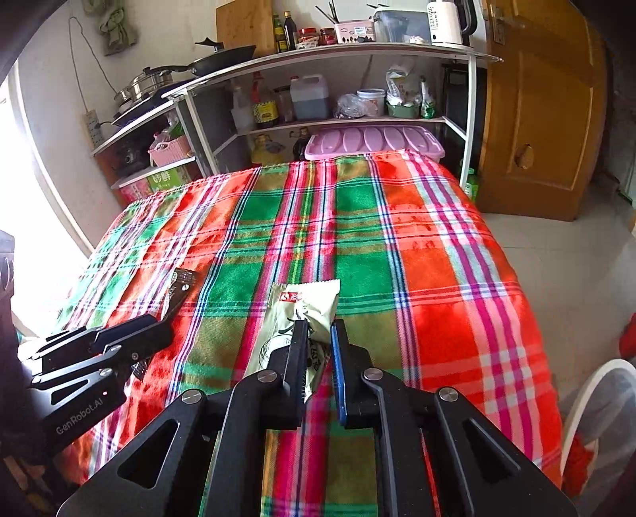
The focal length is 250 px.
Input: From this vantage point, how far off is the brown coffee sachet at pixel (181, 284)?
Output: About 16.9 cm.
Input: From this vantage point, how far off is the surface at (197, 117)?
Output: About 73.7 cm.
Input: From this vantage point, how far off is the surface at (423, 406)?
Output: About 6.4 cm.
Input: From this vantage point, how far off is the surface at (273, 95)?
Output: About 91.3 cm.
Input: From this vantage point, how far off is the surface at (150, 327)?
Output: About 12.9 cm.
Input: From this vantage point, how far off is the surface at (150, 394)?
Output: About 13.8 cm.
